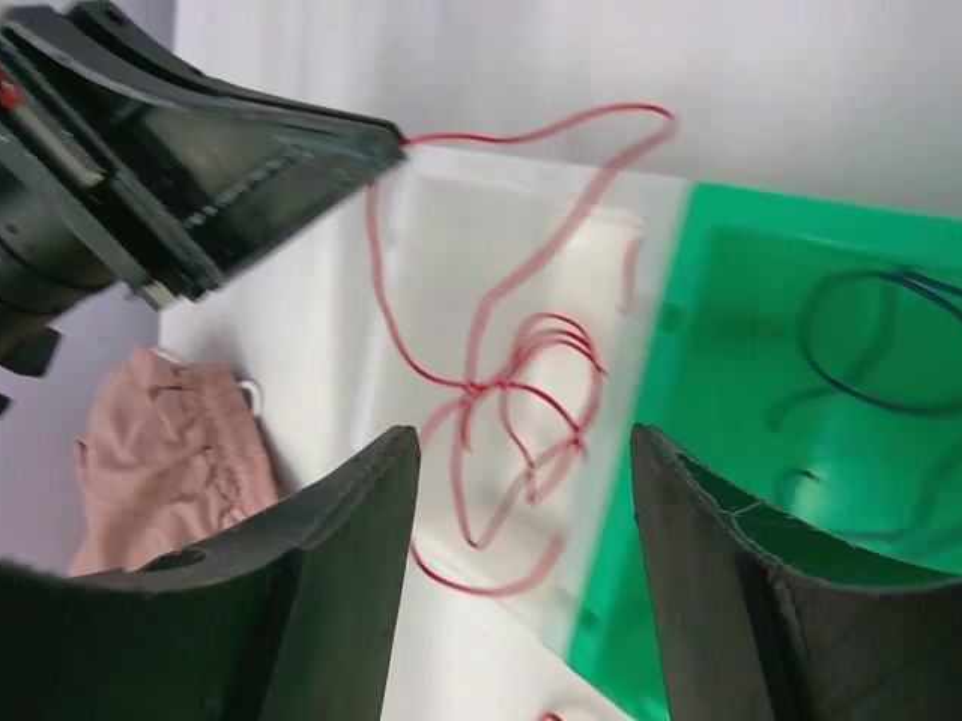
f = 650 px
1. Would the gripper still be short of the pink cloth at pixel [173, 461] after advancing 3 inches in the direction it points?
Yes.
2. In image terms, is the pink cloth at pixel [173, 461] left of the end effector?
Yes.
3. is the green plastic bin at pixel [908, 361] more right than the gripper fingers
Yes.
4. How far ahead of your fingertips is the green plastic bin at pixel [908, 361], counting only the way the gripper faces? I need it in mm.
Approximately 43 millimetres.
